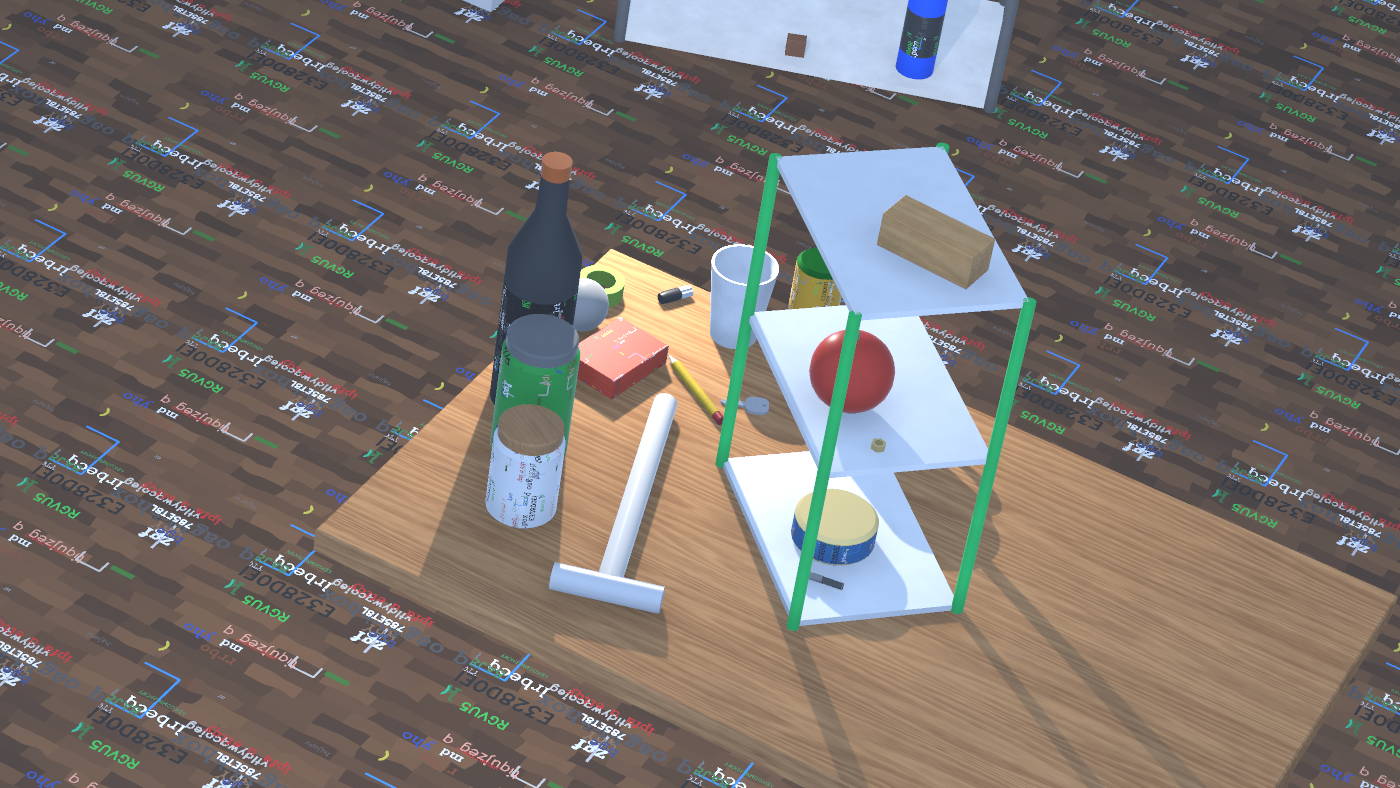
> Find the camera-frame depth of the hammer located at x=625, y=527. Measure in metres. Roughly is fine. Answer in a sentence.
The hammer located at x=625, y=527 is at a depth of 3.7 metres.
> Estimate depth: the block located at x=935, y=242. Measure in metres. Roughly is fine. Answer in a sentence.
The block located at x=935, y=242 sits 3.5 metres from the camera.
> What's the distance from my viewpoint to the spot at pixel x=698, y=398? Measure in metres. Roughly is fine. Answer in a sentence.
The spot at pixel x=698, y=398 has a depth from the camera of 3.9 metres.
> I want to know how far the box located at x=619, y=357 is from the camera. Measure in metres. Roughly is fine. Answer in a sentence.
As far as I can tell, the box located at x=619, y=357 is 3.9 metres from the camera.
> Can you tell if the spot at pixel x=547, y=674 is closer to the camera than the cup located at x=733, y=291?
no
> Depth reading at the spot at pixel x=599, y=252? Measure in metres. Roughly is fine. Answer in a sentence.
The spot at pixel x=599, y=252 is at a depth of 5.4 metres.
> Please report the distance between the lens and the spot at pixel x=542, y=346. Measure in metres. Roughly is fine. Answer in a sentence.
The z-distance from the camera to the spot at pixel x=542, y=346 is 3.7 metres.
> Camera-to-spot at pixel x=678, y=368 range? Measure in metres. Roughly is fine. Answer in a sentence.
From the lens, the spot at pixel x=678, y=368 is about 4.0 metres away.
